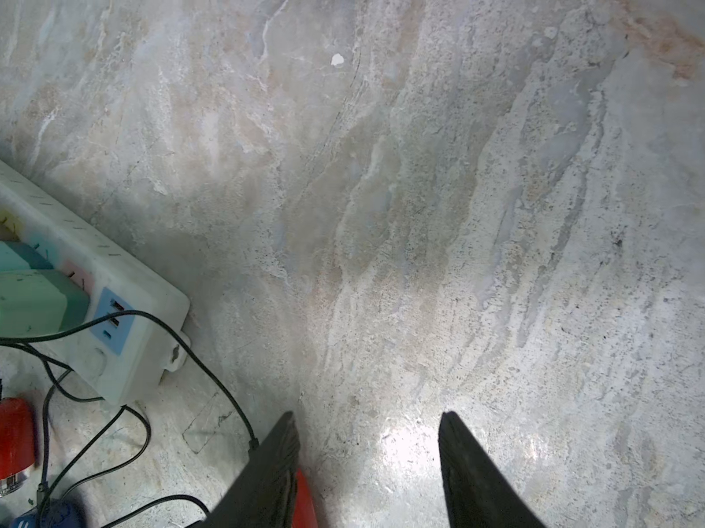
Is the white power strip out of reach for the gripper fingertips if they can only go 11 centimeters in a straight line? Yes or no?
Yes.
which way from the jaws is the green charger in the image, right or left?
left
